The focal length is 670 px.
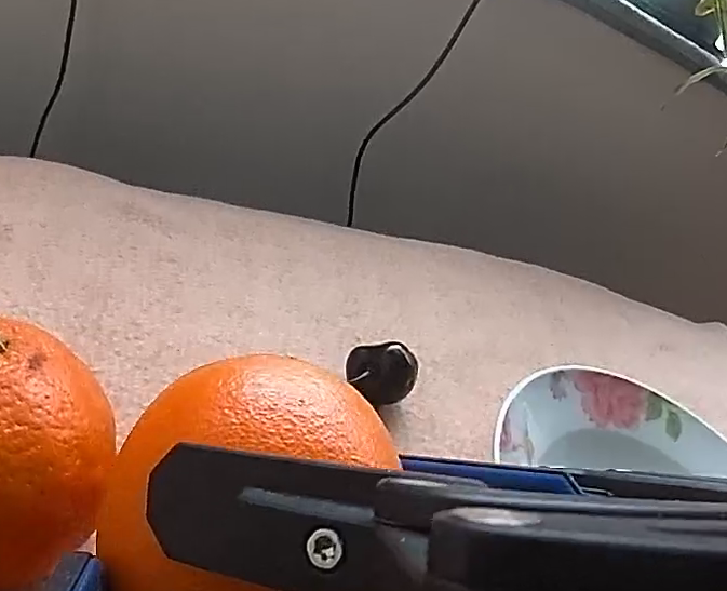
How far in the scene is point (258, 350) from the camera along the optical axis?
0.853 ft

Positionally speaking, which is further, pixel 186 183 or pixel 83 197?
pixel 186 183

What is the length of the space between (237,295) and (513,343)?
14.7 centimetres

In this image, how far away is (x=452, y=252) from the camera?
404 millimetres

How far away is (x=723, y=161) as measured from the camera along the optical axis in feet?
1.95

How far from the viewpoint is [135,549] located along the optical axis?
0.340 ft

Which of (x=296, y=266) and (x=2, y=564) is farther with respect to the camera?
(x=296, y=266)

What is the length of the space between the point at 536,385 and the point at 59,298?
0.630 ft

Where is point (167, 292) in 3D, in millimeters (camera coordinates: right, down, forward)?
(-81, -2, 268)

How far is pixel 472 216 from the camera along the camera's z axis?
0.56m

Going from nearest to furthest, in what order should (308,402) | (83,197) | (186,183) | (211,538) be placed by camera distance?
(211,538) < (308,402) < (83,197) < (186,183)

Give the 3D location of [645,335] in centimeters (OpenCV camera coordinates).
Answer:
(19.5, 2.2, 42.9)

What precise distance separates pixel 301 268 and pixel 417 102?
0.737 feet

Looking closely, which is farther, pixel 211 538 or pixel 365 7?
pixel 365 7

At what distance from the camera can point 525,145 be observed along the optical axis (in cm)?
53.1

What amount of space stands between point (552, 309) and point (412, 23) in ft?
0.74

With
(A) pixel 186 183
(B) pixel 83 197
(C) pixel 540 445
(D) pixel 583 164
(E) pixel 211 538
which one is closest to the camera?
(E) pixel 211 538

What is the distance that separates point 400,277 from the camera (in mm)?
352

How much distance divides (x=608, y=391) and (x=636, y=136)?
351 millimetres

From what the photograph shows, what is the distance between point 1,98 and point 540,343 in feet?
1.27

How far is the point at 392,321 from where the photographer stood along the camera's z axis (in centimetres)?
31.5

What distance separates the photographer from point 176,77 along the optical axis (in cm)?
43.1

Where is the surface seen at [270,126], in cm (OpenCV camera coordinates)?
(-6.5, -12.3, 47.0)
